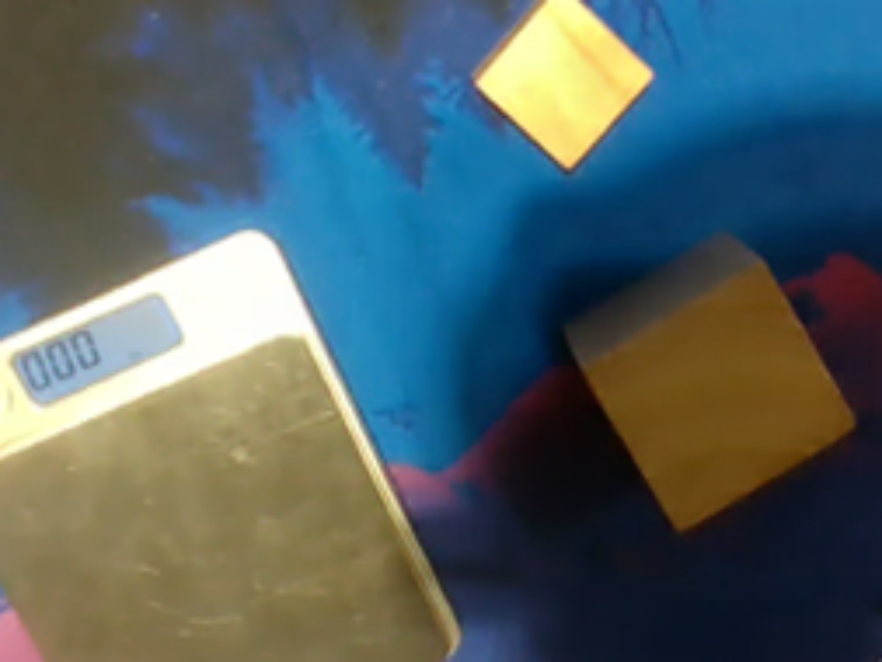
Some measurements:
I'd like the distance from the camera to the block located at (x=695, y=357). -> 36.4 cm
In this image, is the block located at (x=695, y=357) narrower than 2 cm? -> no
